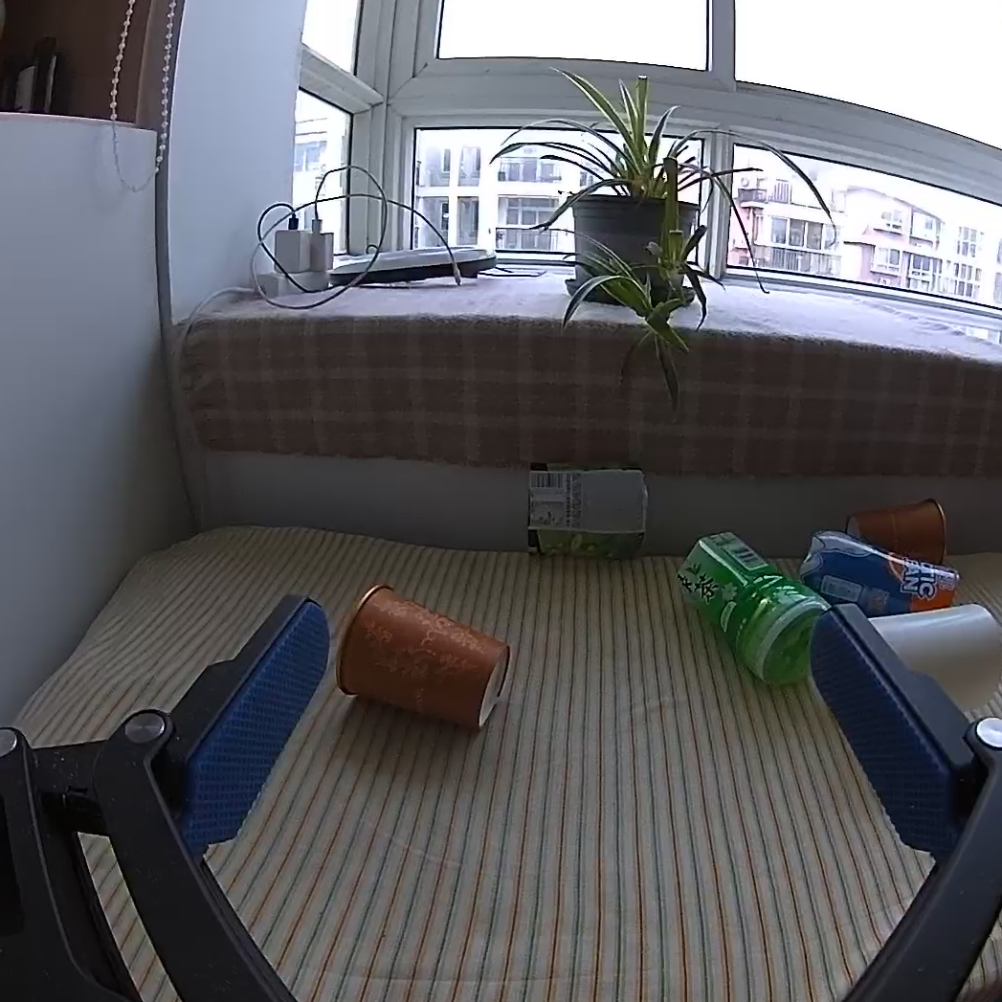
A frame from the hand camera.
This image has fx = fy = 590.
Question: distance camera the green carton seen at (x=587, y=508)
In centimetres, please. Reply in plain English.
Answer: In this image, the depth of the green carton seen at (x=587, y=508) is roughly 47.0 cm.

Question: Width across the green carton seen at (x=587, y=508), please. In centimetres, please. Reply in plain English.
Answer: The green carton seen at (x=587, y=508) has a width of 9.6 cm.

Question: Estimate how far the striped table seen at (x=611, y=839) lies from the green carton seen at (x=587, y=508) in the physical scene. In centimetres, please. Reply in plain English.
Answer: In the real scene, the green carton seen at (x=587, y=508) and the striped table seen at (x=611, y=839) are separated by 26.9 cm, point to point.

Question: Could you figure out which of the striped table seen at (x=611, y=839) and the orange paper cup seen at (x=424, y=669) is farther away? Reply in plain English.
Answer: Seen from the camera, of the striped table seen at (x=611, y=839) and the orange paper cup seen at (x=424, y=669) the further one is the orange paper cup.

